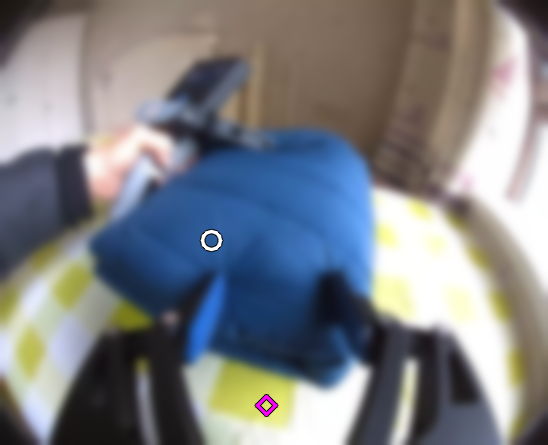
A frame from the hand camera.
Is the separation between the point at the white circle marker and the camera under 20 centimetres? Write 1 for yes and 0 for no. 1
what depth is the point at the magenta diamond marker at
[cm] 10.5 centimetres
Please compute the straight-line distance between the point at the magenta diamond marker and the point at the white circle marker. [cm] 11.7 centimetres
